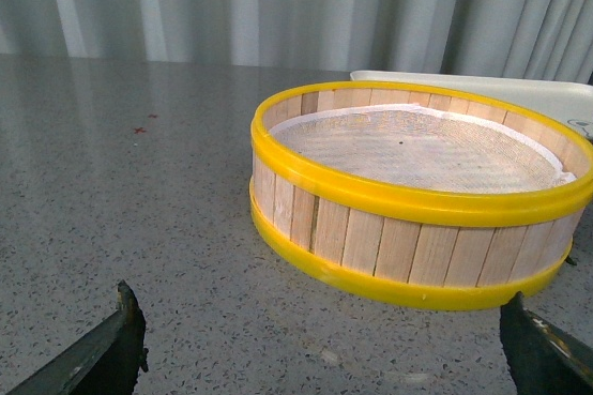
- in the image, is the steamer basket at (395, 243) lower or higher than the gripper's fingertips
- higher
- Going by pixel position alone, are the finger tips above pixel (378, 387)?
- yes
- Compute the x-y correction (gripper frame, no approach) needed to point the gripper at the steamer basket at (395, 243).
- right 4.8 centimeters / down 4.2 centimeters
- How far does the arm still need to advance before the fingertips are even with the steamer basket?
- ~9.9 centimeters
